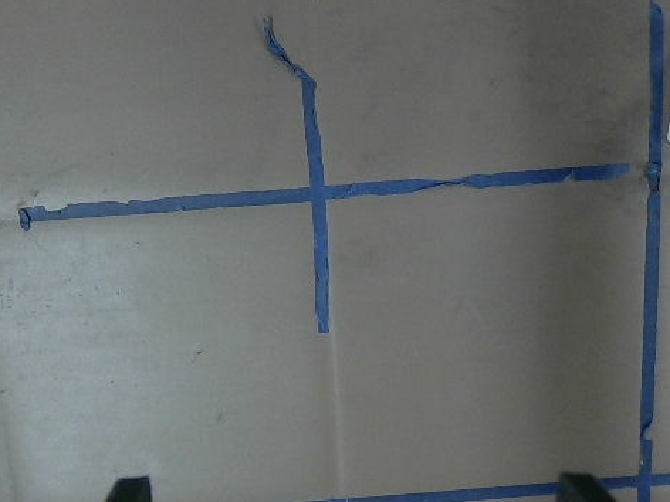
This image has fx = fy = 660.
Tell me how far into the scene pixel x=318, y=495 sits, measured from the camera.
around 19.7 inches
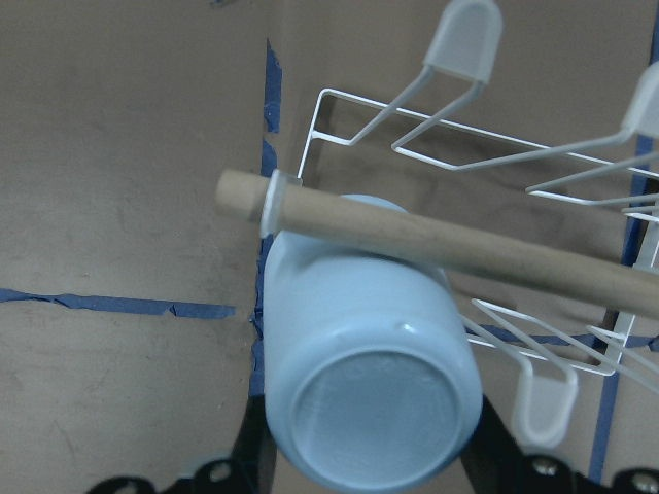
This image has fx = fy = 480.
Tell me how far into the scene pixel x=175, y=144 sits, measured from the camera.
around 11.8 inches
